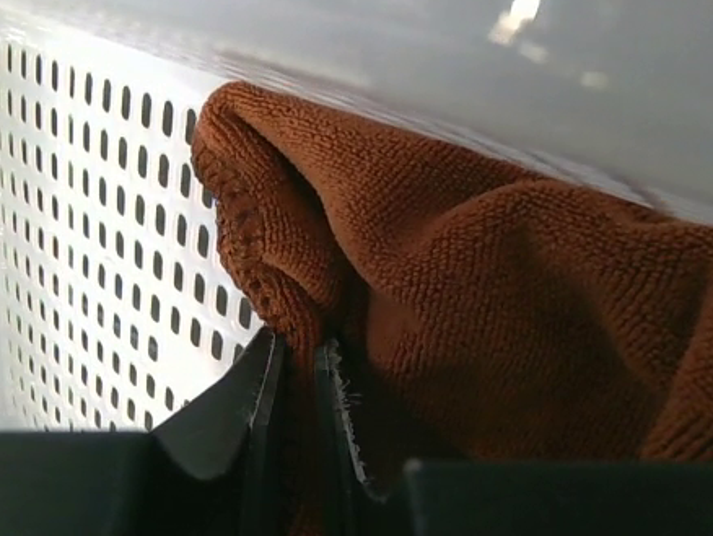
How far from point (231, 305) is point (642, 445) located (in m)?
0.109

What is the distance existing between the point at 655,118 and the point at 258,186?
0.074m

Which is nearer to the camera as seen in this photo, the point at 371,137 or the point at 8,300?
the point at 371,137

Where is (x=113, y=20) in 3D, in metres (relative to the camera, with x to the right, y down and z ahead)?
(-0.073, -0.074, 0.184)

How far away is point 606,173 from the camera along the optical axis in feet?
0.403

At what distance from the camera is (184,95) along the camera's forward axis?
17.4 cm

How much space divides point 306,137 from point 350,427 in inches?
2.39

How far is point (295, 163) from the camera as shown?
128 millimetres

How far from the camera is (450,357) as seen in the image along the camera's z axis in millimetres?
121

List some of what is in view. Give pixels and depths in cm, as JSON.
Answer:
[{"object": "brown towel", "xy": [521, 302], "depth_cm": 11.8}]

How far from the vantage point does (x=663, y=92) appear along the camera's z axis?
114 millimetres

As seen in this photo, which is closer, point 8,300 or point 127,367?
point 127,367

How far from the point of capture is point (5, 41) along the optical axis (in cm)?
21.6

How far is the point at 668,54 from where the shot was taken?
0.112 m

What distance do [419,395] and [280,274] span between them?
36 mm

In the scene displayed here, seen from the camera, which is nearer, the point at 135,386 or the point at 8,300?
the point at 135,386

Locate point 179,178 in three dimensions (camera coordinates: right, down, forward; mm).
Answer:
(-51, -26, 181)

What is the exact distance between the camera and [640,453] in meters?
0.115
